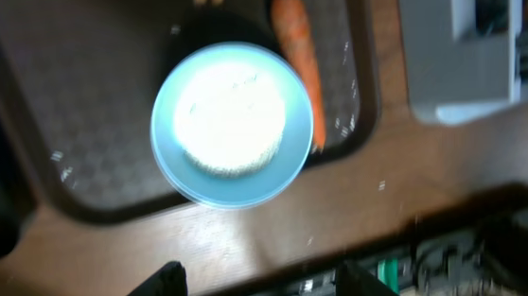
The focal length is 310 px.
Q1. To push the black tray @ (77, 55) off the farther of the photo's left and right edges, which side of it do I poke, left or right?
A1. Left

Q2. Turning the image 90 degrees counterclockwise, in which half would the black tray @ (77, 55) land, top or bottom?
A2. Bottom

